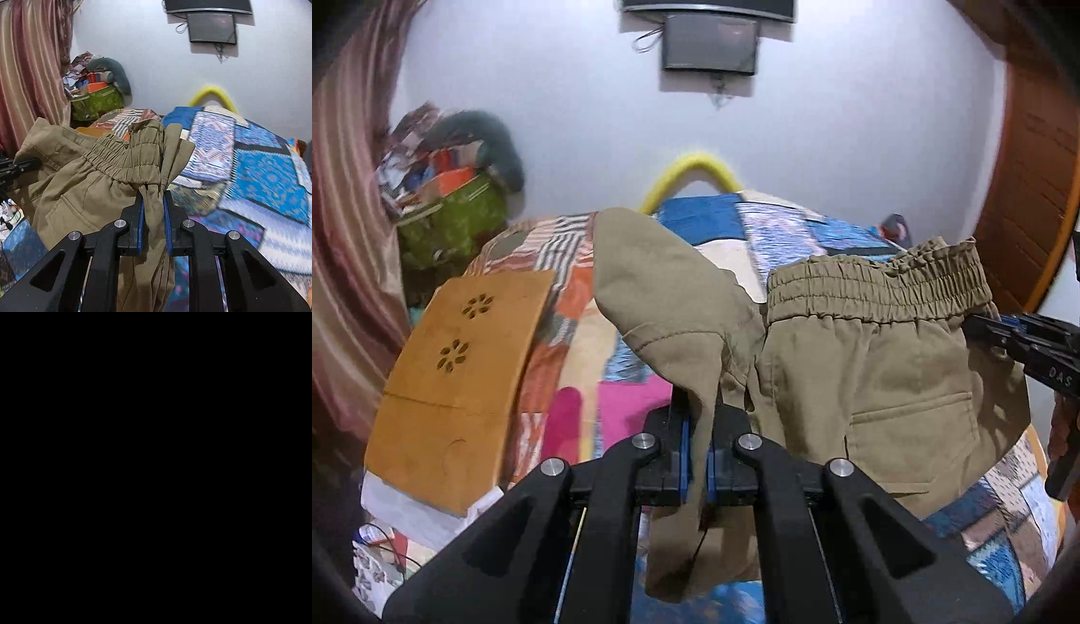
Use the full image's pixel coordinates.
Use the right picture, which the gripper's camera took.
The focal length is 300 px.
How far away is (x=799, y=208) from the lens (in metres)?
0.694

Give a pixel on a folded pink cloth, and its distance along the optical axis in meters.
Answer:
(624, 408), 0.319 meters

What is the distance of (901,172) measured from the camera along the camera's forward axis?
51.64 inches

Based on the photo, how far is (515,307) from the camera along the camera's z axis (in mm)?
499

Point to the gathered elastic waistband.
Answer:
(874, 295)

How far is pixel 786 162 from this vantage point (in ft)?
4.269

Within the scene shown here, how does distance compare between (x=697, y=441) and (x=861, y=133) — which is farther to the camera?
(x=861, y=133)

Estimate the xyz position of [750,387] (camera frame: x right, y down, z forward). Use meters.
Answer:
(0.026, 0.040, 0.145)

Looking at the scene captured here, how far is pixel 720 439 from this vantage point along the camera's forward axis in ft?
0.260

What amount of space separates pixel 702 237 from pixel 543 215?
1.179 m

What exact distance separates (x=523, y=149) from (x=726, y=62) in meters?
1.017

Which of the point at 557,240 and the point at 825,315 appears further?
the point at 557,240

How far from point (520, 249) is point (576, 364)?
50.2 centimetres

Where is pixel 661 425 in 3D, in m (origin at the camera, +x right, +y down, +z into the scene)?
(-0.011, 0.035, 0.085)

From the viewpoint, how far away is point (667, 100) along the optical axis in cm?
106.9

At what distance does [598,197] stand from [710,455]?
1483mm

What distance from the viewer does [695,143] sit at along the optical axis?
1216mm

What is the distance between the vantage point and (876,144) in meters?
1.207

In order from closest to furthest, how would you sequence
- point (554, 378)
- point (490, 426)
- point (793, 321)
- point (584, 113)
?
point (793, 321) < point (490, 426) < point (554, 378) < point (584, 113)
